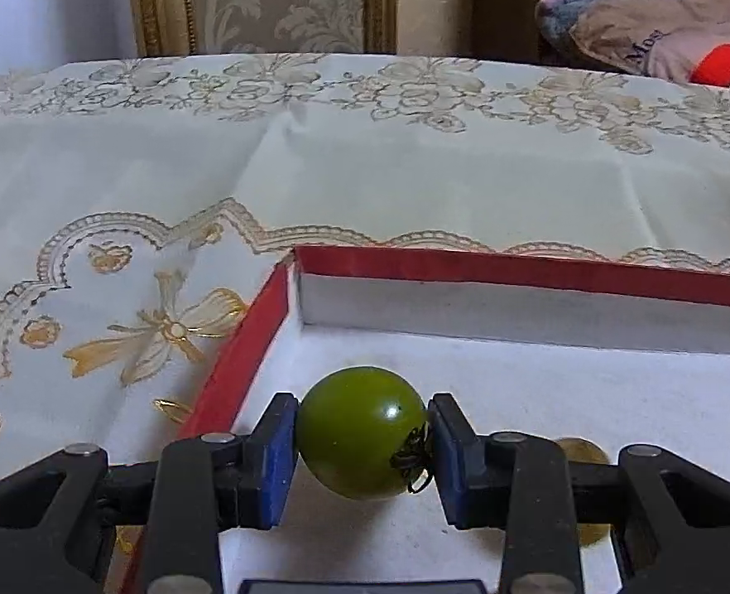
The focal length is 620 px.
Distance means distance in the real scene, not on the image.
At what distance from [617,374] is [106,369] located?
0.602ft

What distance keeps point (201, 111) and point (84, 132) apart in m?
0.081

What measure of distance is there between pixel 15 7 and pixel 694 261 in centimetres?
78.4

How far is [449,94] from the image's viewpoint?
1.323 feet

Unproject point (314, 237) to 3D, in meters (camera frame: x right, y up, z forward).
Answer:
(-0.022, 0.026, 0.274)

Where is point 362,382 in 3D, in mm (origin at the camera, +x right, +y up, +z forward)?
(0, -20, 143)

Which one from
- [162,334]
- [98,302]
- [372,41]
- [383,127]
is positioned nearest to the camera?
[162,334]

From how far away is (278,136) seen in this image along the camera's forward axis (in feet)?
1.146

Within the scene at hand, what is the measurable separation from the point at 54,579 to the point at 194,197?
0.262 metres

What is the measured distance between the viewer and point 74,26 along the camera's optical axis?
698 millimetres

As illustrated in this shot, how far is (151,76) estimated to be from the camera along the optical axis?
1.465ft

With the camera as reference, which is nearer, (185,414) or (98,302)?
(185,414)

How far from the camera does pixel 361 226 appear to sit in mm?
282

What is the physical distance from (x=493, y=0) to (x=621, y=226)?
0.876 metres

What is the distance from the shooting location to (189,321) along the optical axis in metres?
0.225

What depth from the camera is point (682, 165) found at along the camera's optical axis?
1.105 ft

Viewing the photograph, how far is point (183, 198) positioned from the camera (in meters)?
0.302

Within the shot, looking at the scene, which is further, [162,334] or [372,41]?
[372,41]

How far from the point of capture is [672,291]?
202mm

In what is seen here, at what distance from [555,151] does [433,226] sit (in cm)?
11.3

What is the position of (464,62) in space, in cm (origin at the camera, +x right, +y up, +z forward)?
(7.9, 18.3, 45.9)

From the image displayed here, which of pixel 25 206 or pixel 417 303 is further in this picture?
pixel 25 206

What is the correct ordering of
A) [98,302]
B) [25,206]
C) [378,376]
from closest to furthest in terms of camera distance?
[378,376] → [98,302] → [25,206]
